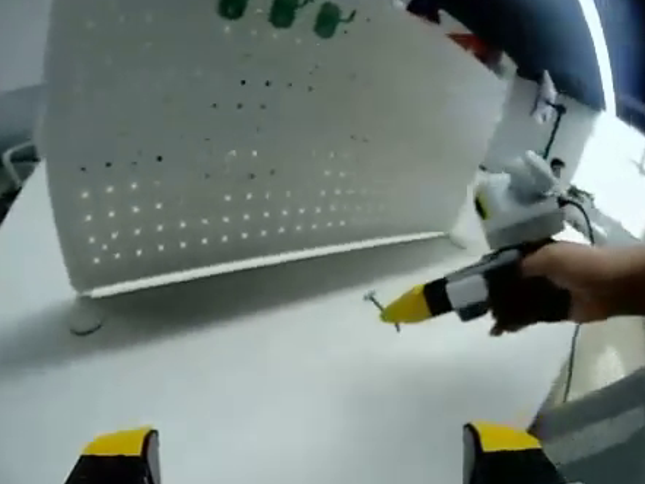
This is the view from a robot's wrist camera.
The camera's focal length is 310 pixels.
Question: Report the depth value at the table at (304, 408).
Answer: 245 millimeters.

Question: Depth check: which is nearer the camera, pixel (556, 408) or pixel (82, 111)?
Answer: Going with pixel (82, 111).

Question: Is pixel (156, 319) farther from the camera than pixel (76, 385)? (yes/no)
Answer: yes

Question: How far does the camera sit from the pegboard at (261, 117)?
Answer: Roughly 303 millimeters.

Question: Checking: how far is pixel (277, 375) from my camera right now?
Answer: Looks like 271 millimeters.

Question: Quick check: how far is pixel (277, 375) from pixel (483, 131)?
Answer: Somewhere around 580 millimeters.

